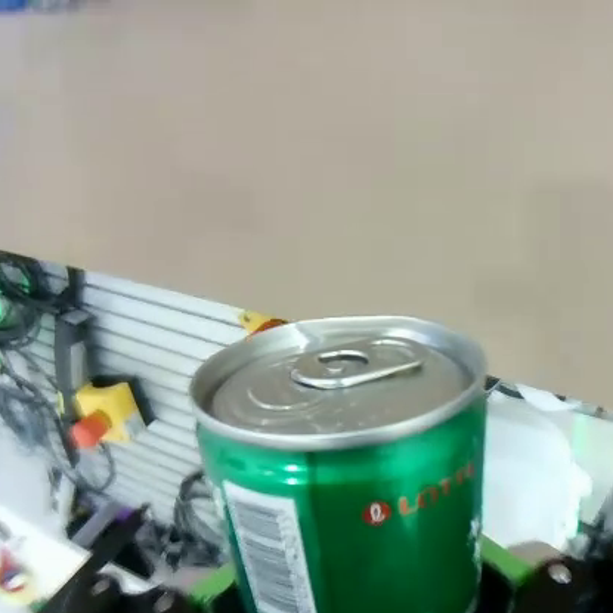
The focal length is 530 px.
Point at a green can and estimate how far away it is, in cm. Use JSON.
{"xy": [343, 427], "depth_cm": 7.7}
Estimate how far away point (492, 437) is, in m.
0.46
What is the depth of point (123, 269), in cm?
40.5
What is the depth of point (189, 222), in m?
0.36
